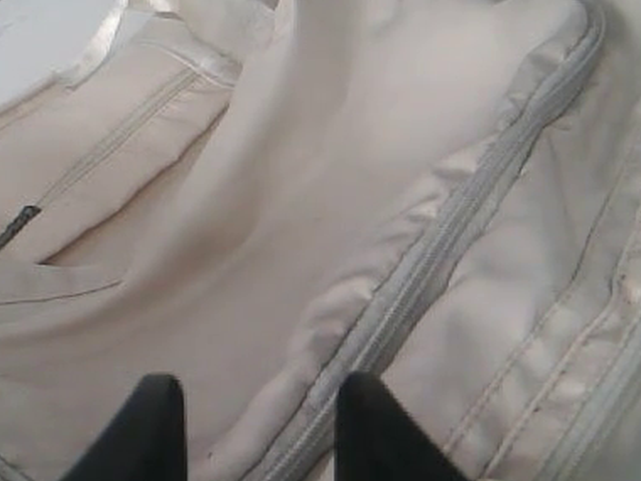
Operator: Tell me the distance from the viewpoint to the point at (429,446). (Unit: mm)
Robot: ~97 millimeters
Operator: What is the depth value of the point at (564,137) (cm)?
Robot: ~33.0 centimeters
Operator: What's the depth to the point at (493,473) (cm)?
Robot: ~23.6 centimeters
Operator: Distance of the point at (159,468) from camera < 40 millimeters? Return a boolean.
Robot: False
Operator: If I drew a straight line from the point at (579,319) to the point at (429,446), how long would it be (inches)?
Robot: ~6.9 inches
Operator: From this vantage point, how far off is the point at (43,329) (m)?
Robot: ~0.380 meters
